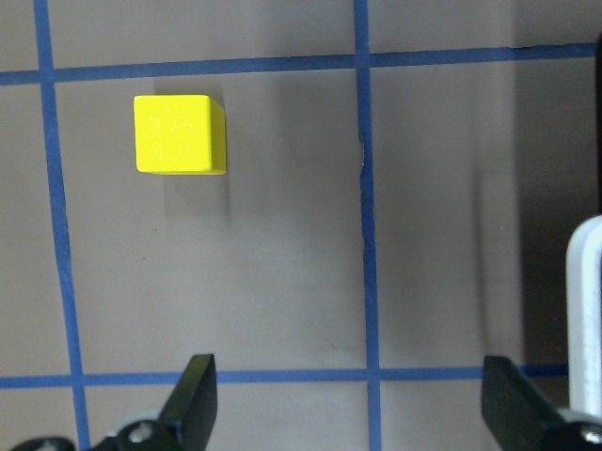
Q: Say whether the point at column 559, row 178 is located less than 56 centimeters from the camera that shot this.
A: yes
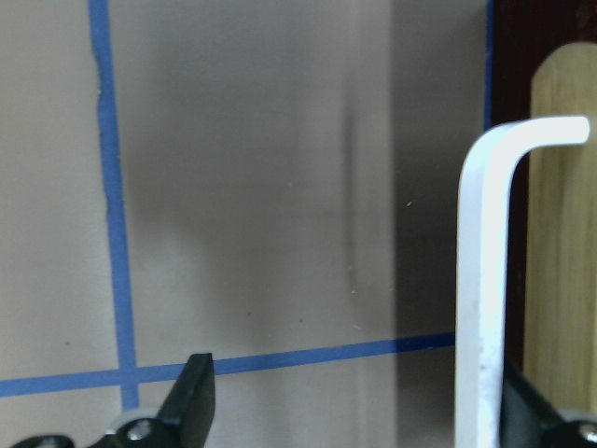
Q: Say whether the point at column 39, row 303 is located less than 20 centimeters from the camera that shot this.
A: no
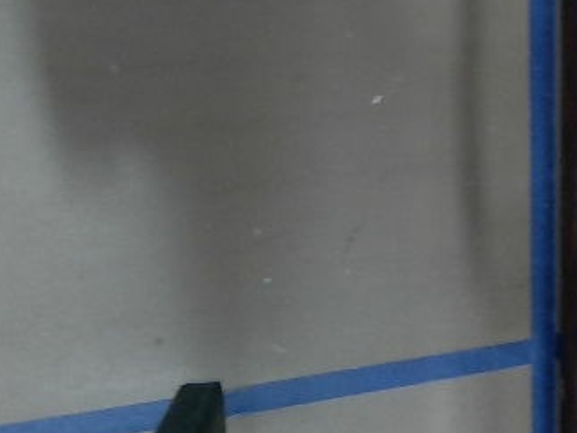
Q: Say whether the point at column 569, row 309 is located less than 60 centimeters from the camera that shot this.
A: yes
